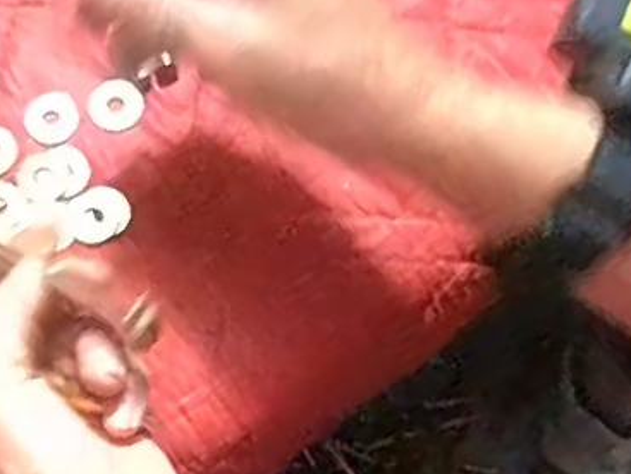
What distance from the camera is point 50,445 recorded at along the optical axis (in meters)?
0.276

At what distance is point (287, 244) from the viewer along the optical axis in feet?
1.306

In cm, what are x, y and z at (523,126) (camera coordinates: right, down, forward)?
(6.1, -3.2, 30.7)

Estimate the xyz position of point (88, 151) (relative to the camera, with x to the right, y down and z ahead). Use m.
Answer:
(-0.095, -0.035, 0.396)

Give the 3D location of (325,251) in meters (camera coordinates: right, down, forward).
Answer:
(0.003, 0.007, 0.401)

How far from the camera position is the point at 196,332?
1.248 ft

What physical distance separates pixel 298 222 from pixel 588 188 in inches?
4.97

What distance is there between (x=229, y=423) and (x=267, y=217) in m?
0.086

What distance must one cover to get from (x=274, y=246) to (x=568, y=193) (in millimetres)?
127

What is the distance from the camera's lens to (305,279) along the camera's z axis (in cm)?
39.8

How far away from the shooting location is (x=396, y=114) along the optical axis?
30.3 cm

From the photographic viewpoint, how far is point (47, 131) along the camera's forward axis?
0.397 m

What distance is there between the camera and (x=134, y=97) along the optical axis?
1.326 ft

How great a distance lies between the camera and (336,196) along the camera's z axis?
0.403 metres

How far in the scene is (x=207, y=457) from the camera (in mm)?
364
